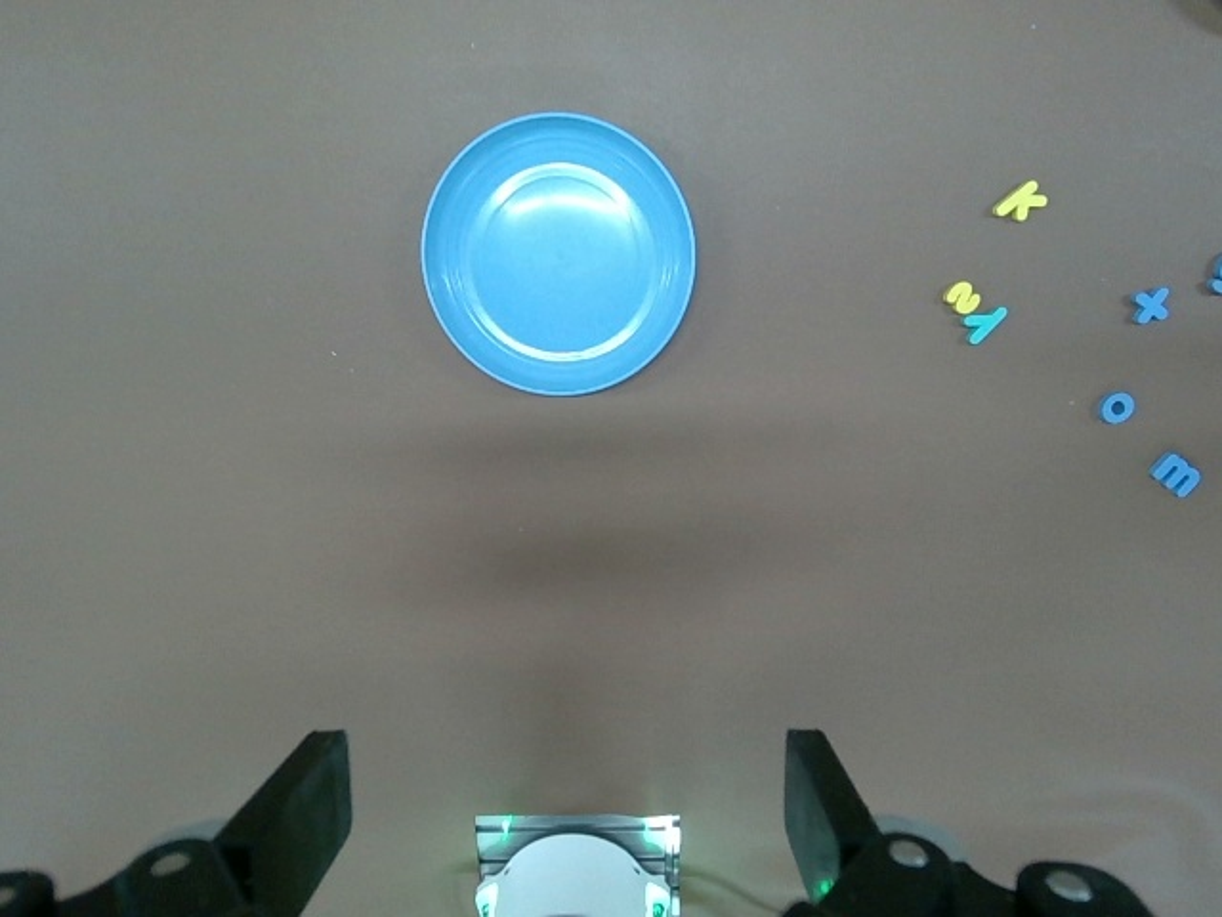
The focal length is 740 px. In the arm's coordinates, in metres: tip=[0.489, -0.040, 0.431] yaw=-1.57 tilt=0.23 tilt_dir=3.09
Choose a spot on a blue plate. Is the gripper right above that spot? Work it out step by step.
Blue plate: pixel (558, 243)
Where the gripper would land: (609, 378)
Gap right in the image ≈ -0.035 m
Gap up in the image ≈ 0.099 m
Image right, in the arm's axes = (cos(yaw), sin(yaw)) = (cos(-1.57), sin(-1.57)) = (0.001, -1.000)
Image up, in the arm's axes = (-sin(yaw), cos(yaw)) = (1.000, 0.001)
Move = gap right × image right + gap up × image up = -0.035 × (0.001, -1.000) + 0.099 × (1.000, 0.001) = (0.099, 0.035) m
New position = tip + move = (0.489, -0.040) + (0.099, 0.035) = (0.588, -0.005) m
Length of the move = √(0.099² + 0.035²) = 0.105 m
Lined up (within 0.02 m)? 0.105 ≥ 0.02, so no
